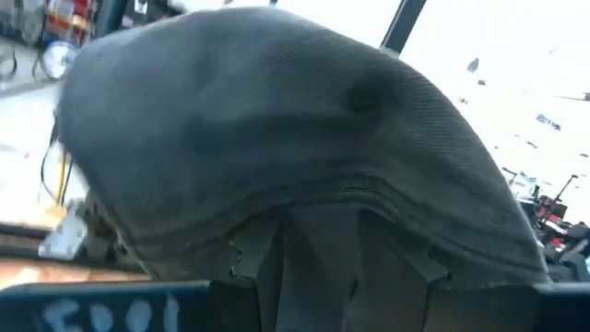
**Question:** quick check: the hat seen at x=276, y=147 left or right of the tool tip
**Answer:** I'm going with left.

